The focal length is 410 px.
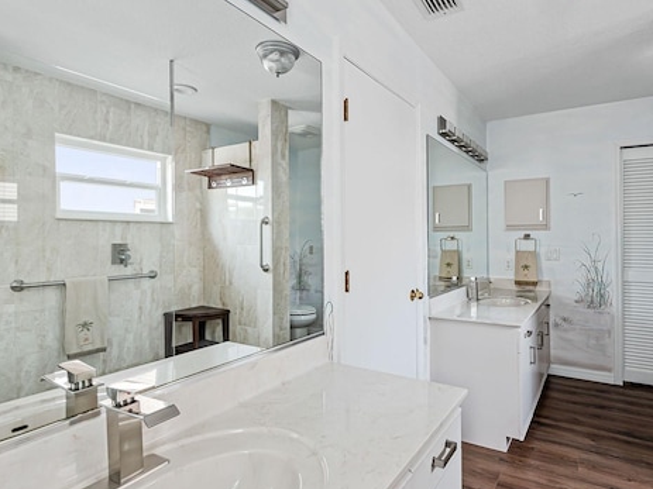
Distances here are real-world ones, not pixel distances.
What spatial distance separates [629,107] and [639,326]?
189 cm

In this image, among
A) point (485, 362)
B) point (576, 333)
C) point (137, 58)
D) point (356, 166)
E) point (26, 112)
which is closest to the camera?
point (26, 112)

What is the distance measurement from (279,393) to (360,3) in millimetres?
1635

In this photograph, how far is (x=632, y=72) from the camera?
2708 millimetres

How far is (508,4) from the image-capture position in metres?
1.91

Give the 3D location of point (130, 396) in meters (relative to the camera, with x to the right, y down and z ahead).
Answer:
(-0.38, 0.30, 0.88)

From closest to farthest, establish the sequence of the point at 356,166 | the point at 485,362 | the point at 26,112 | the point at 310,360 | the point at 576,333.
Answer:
1. the point at 26,112
2. the point at 310,360
3. the point at 356,166
4. the point at 485,362
5. the point at 576,333

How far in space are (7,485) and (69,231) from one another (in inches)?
18.1

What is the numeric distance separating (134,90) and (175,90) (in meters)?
0.12

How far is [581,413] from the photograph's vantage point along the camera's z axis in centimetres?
295

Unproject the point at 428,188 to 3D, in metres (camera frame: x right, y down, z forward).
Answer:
(0.66, -0.36, 2.59)

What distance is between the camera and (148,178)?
42.1 inches

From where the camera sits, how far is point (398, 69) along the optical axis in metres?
2.18

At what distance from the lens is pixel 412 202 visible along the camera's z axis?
7.88ft

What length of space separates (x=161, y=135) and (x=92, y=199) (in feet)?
0.82

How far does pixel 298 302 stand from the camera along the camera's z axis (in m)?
1.54

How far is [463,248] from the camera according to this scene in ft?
10.7

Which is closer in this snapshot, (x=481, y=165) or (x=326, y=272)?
(x=326, y=272)

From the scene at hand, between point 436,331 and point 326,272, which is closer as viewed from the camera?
point 326,272

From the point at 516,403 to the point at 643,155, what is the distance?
250 cm

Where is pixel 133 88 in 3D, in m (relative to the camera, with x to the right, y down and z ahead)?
(-0.47, -0.38, 1.03)

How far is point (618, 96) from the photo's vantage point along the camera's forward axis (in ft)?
10.6

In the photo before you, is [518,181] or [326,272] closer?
[326,272]
